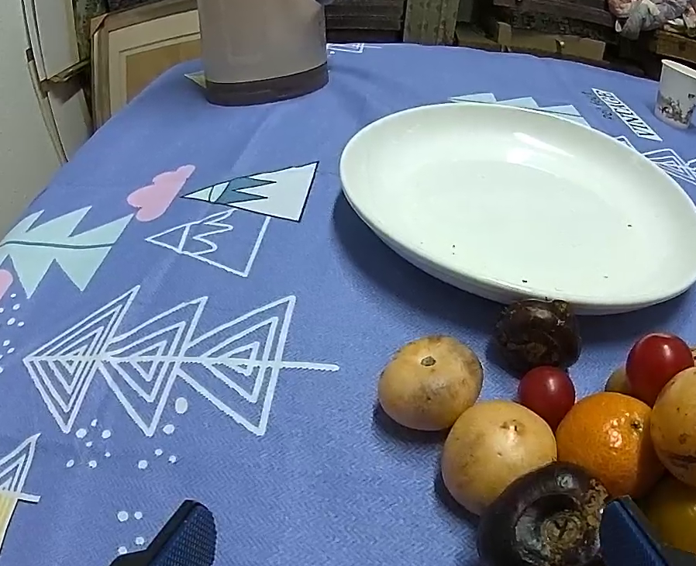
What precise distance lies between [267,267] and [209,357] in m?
0.074

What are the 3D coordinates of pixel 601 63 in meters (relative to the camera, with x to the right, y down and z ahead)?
(0.774, -0.754, 1.275)

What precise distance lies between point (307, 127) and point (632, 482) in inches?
16.35

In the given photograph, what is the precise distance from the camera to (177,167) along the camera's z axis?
41.2 cm

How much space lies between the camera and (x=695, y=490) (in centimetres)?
12.7

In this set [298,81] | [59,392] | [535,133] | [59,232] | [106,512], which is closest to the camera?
[106,512]

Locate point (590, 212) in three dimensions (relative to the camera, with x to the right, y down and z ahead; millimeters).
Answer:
(174, -58, 316)

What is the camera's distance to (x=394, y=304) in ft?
0.845

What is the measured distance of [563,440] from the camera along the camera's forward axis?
160mm

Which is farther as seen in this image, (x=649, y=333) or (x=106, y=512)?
(x=649, y=333)

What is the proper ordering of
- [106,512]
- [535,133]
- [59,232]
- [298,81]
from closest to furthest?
[106,512] → [59,232] → [535,133] → [298,81]

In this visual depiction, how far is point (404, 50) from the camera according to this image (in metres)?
0.668

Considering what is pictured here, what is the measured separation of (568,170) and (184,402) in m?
0.335

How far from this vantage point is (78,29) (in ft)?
4.213

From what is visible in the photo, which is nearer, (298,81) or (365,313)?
(365,313)

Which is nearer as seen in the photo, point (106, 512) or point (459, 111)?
point (106, 512)

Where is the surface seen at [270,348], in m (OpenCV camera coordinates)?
(-0.040, 0.032, 0.237)

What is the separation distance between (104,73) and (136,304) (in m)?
1.483

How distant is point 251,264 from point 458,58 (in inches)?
21.09

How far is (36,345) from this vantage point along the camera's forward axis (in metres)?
0.251

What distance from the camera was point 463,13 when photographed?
164.8 centimetres

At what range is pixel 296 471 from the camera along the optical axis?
0.185m

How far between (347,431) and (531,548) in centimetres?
9.9
